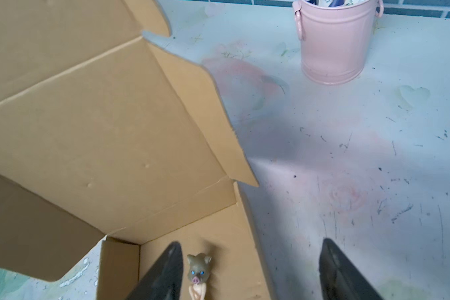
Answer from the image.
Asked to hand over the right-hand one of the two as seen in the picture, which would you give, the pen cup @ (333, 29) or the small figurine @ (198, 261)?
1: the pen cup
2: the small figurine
1
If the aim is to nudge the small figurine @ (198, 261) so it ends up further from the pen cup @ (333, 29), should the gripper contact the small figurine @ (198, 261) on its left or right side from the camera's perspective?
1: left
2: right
2
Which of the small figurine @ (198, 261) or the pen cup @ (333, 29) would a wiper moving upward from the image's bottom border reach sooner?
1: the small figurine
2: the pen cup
1
